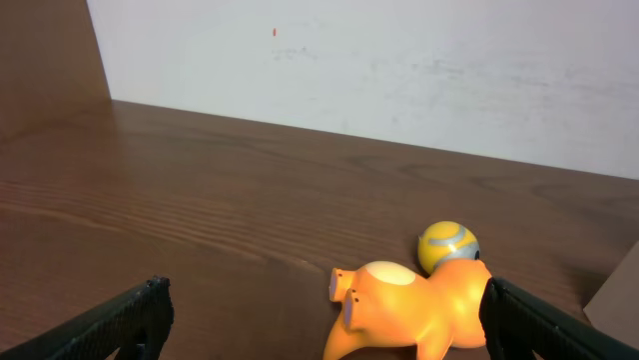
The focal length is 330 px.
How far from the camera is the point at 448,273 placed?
0.848ft

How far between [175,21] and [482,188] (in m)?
0.578

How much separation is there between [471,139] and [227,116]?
1.510 feet

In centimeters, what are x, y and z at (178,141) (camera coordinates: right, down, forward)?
(-23.8, -6.5, 53.6)

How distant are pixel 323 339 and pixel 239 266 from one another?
0.363ft

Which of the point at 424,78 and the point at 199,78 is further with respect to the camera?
the point at 199,78

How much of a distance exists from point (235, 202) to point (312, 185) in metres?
0.109

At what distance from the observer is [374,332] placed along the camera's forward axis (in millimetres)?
217

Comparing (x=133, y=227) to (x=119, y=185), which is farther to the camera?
(x=119, y=185)

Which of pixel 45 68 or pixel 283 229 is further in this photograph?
pixel 45 68

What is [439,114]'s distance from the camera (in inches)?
22.17

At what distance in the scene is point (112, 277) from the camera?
0.295 meters

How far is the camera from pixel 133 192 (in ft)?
1.331

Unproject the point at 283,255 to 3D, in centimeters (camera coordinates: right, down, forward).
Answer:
(-4.1, 7.8, 34.0)

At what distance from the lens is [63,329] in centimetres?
6.6

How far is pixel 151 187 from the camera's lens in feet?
1.376

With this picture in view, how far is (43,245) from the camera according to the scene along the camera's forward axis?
0.319 metres

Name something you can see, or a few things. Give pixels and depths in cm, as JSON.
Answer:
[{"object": "white wall", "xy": [400, 60], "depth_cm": 52.7}]
